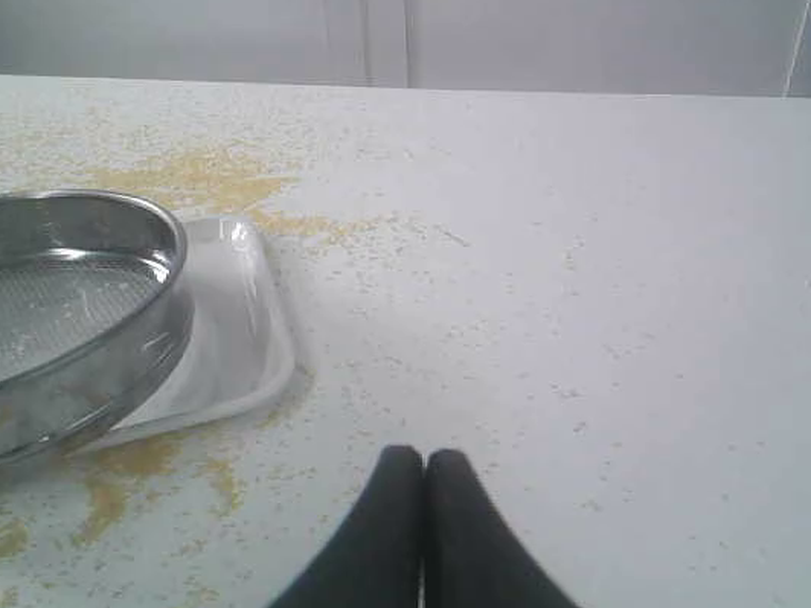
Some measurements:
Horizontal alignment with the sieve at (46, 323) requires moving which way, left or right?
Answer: left
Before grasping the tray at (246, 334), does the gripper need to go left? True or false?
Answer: true
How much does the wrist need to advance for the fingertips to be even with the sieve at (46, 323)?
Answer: 29.1 centimetres
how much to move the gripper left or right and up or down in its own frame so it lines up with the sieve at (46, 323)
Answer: left 20.6 centimetres and down 8.6 centimetres
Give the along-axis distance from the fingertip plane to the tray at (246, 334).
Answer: 28.1 centimetres
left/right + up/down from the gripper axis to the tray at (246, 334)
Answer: left 9.5 centimetres and down 8.9 centimetres
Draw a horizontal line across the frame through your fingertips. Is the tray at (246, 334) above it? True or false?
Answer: true
